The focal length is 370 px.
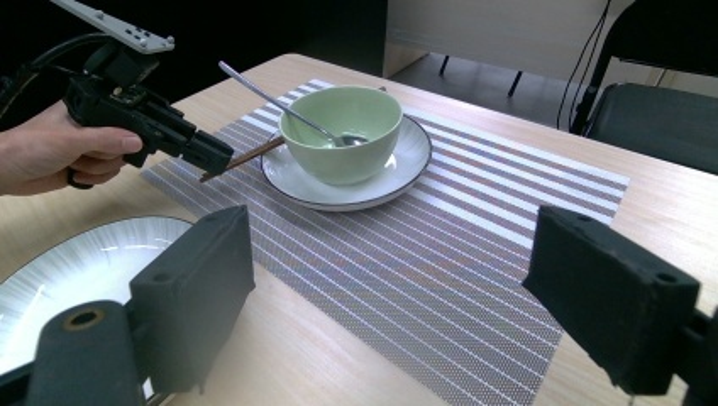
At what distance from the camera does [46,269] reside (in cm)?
29.4

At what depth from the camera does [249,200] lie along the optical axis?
1.270 ft

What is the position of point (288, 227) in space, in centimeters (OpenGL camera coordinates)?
(-6.7, -2.5, -35.4)

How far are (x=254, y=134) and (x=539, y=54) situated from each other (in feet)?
4.375

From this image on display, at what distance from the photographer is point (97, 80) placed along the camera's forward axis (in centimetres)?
31.2

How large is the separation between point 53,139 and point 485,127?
0.441 meters

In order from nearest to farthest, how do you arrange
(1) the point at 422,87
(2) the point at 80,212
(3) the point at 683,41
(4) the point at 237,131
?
(2) the point at 80,212 → (4) the point at 237,131 → (3) the point at 683,41 → (1) the point at 422,87

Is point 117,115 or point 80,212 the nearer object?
point 117,115

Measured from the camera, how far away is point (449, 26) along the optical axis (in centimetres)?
158.0

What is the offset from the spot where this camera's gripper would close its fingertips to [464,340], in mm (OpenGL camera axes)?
(67, -93, -149)

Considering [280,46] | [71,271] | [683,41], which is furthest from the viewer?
[280,46]

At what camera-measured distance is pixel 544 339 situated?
25.8 cm

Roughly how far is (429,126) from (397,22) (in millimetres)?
1479

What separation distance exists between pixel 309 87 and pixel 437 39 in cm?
128.6

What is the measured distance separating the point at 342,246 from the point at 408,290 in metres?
0.073

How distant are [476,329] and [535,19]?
144.0 centimetres

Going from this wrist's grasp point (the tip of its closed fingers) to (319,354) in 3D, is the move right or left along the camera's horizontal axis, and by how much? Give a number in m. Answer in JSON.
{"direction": "left", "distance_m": 0.037}

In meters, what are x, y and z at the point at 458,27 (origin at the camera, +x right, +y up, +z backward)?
(0.425, 0.741, -1.561)

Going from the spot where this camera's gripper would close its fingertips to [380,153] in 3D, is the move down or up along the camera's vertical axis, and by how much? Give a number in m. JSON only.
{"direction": "up", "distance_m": 0.052}

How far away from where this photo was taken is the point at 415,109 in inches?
19.77

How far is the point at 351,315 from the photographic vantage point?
11.09 inches

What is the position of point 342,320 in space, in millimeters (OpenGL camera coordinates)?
(-12, -91, -279)

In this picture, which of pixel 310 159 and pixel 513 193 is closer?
pixel 310 159

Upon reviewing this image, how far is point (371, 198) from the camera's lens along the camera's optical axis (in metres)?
0.364

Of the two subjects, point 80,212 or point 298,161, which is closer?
point 298,161

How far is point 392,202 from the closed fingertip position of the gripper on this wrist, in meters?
0.259

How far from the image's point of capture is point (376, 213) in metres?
0.360
